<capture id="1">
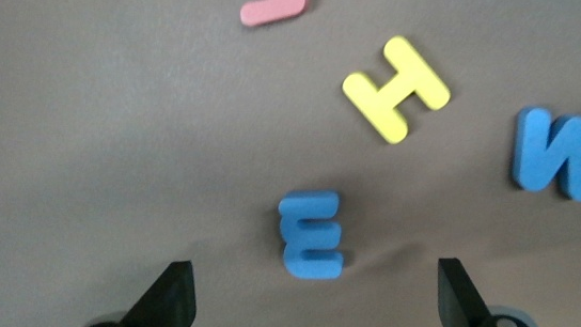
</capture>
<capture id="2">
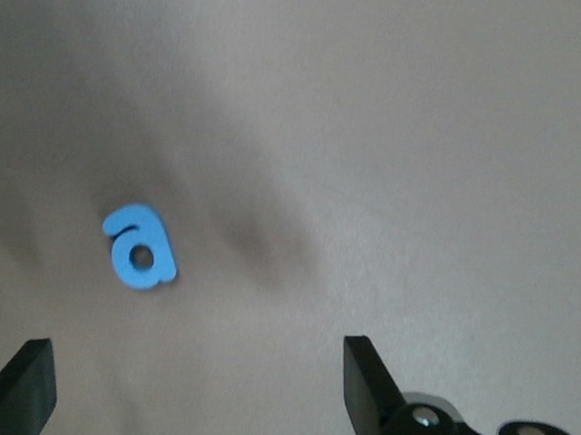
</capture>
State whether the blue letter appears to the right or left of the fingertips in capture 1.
right
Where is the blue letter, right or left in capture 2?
left
